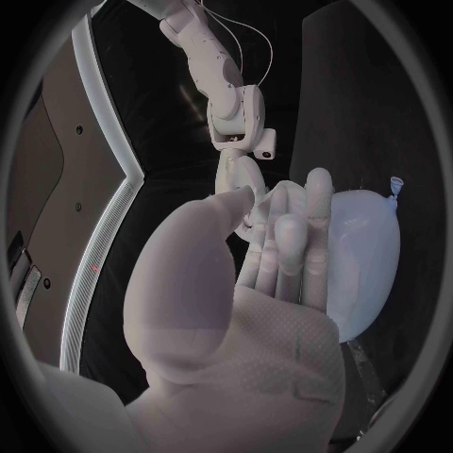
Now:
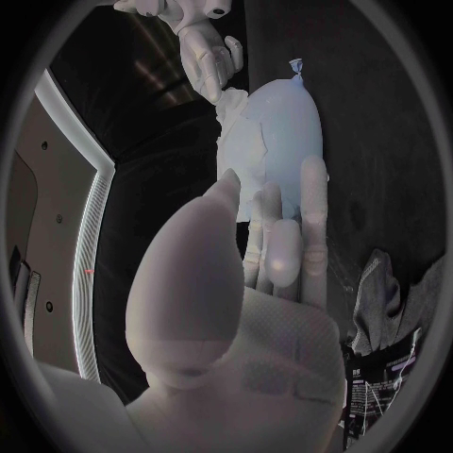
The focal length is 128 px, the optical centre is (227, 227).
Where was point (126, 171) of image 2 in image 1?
[154, 187]
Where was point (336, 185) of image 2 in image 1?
[389, 310]
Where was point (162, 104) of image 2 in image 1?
[198, 136]
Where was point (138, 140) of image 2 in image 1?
[170, 161]
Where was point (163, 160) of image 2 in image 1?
[192, 192]
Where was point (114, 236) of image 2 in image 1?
[128, 247]
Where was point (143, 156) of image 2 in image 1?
[173, 179]
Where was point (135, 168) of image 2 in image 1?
[162, 188]
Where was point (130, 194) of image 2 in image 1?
[153, 213]
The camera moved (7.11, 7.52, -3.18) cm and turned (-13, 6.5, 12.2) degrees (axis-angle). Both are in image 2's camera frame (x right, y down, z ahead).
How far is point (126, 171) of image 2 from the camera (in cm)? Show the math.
Match in image 1: (154, 187)
Lens distortion: too large to triangulate
Estimated depth ~ 107.5 cm
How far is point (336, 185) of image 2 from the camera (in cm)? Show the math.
Match in image 1: (389, 310)
Lens distortion: too large to triangulate
Estimated depth ~ 15.0 cm
